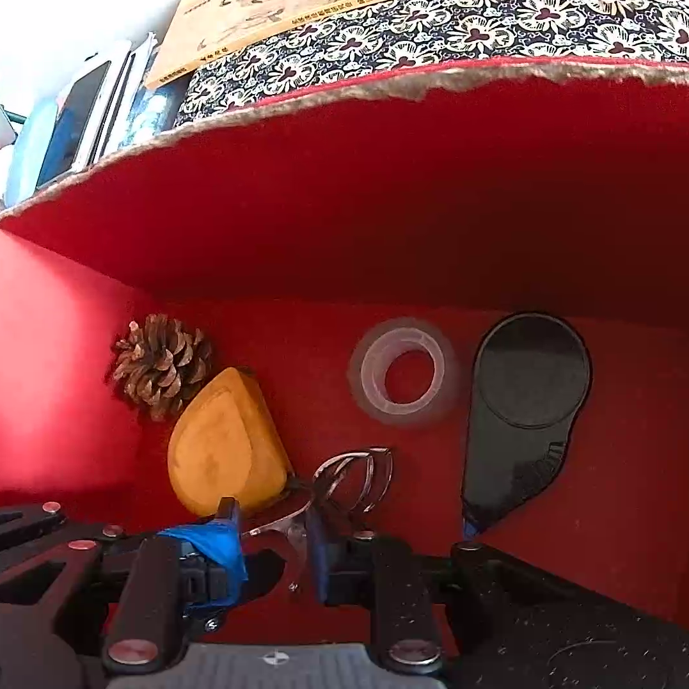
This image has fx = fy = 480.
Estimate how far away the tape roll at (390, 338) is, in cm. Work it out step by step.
Physical span ~ 4.1 cm
Edges: (393, 319), (413, 425)
Apparent span = sqrt((413 - 393)**2 + (425 - 319)**2) = 108 px
Depth = focal length * physical span / apparent span = 480 * 4.1 / 108 = 18.2 cm
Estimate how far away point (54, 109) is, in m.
0.44
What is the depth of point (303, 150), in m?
0.10
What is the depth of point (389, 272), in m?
0.16
